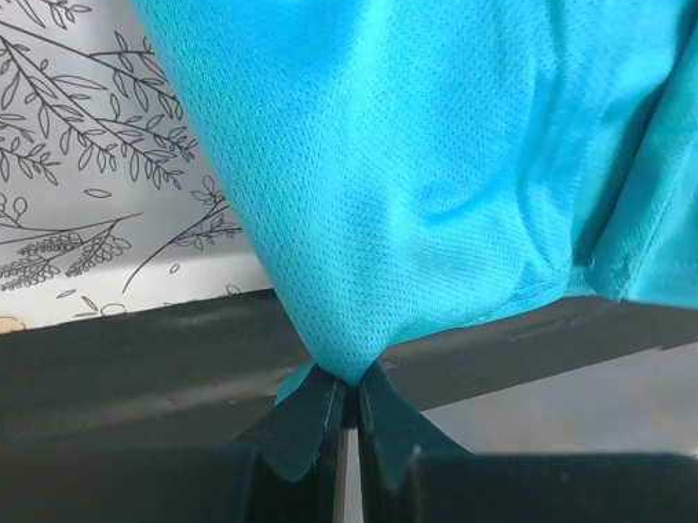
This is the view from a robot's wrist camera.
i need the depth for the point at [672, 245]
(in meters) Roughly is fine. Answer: 0.21 m
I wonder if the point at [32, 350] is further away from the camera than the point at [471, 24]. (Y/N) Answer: Y
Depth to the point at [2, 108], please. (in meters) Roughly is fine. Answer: 0.11 m
